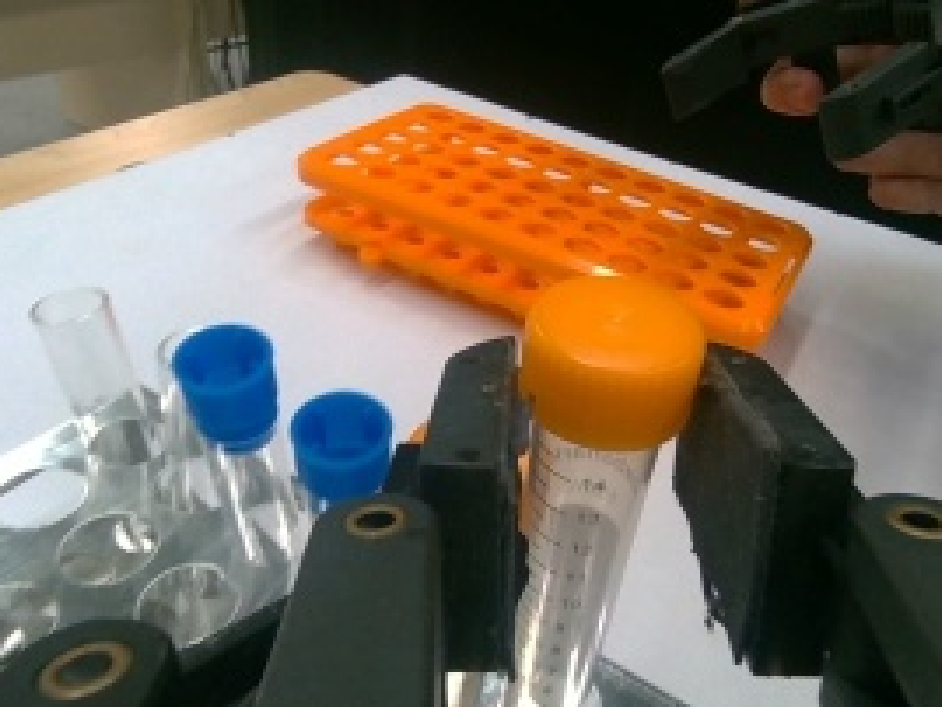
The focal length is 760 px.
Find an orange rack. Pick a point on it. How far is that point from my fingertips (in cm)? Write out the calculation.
Where the fingertips would meet: at (589, 405), depth ≈ 11.2 cm
Orange rack: at (467, 204), depth ≈ 37.1 cm
Forward = object depth - fingertip depth = 37.1 - 11.2 = 25.9 cm
Right of the fingertips ≈ -3.6 cm
Down from the fingertips ≈ -9.3 cm
Distance = √(forward² + right² + down²) = √(25.9² + (-3.6)² + (-9.3)²) = 27.8 cm
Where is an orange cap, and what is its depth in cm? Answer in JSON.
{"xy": [586, 348], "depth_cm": 8.8}
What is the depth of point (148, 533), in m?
0.16
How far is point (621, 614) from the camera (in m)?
0.25
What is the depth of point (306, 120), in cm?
54.7
